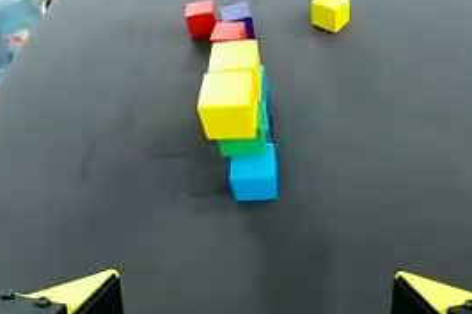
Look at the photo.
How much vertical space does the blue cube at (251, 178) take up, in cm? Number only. 3.1
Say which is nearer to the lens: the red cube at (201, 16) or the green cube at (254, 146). green cube
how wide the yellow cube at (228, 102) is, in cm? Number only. 3.4
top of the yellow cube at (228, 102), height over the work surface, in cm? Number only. 8.9
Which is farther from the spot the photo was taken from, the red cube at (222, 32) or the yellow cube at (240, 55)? red cube
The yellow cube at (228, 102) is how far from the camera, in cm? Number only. 20.9
